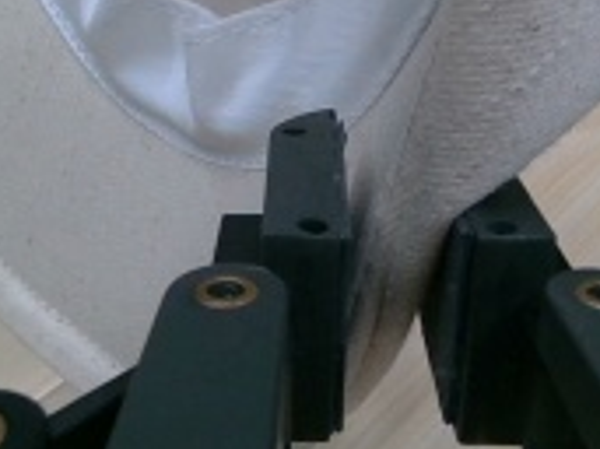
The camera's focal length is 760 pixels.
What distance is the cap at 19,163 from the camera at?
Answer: 0.167 m
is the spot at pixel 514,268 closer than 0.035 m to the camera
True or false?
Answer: false
